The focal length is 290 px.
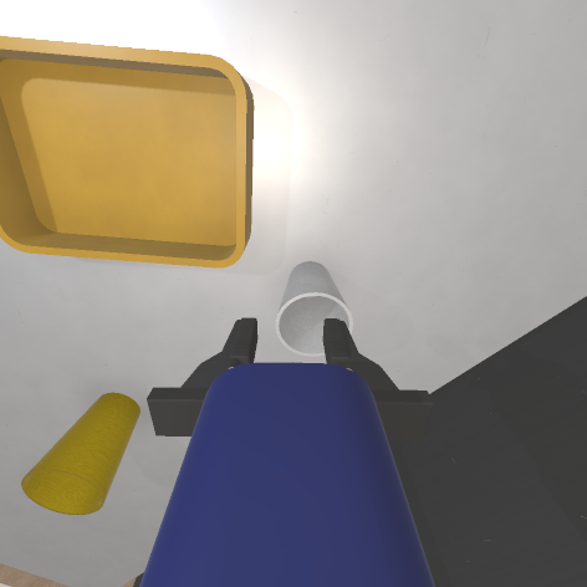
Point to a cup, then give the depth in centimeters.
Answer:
(310, 310), 31.0 centimeters

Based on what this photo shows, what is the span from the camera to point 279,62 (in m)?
0.223

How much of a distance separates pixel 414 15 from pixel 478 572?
519 mm

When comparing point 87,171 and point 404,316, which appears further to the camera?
point 404,316

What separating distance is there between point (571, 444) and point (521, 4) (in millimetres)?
411

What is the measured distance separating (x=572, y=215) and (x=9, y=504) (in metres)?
0.952

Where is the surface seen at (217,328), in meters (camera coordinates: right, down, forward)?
(-0.092, 0.040, 0.355)

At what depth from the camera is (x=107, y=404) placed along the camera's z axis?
0.390 m

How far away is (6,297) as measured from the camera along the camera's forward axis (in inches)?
13.22

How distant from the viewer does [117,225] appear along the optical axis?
289mm

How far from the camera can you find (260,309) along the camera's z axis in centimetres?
34.1

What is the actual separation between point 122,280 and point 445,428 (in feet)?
1.541

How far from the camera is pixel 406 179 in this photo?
0.268 metres

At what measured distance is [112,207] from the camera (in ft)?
0.916

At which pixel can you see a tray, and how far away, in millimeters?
[105,147], 252 millimeters

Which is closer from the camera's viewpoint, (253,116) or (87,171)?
(253,116)

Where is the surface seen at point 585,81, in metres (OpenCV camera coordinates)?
(0.239, -0.175, 0.229)

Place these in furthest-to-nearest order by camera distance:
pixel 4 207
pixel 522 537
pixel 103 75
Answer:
1. pixel 522 537
2. pixel 4 207
3. pixel 103 75

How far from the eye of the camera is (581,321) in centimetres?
37.9
